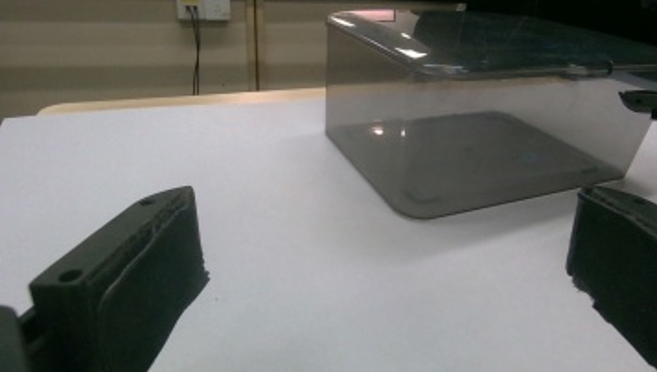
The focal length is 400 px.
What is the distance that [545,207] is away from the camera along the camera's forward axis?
278mm

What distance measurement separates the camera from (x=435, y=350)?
6.89 inches

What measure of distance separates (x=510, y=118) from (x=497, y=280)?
0.098 meters

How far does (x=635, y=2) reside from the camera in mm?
1172

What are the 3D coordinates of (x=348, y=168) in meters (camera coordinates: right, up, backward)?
(0.016, 0.014, -0.314)

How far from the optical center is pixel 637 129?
0.293 m

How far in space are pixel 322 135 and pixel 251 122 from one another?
0.073 meters

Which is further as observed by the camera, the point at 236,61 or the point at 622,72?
the point at 236,61

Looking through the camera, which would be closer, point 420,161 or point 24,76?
point 420,161

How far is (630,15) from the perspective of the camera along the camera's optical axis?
1.189 m

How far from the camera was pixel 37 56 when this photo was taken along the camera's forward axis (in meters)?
1.225

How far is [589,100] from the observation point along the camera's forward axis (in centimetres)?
25.5

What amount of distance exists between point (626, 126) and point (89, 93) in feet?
4.863

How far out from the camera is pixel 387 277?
21.3 centimetres

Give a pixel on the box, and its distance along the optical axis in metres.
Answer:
[470, 131], 0.233 metres

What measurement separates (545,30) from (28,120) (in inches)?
17.50

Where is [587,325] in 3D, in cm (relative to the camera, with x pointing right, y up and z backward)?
(12.7, -6.8, -19.0)

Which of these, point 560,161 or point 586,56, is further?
point 560,161
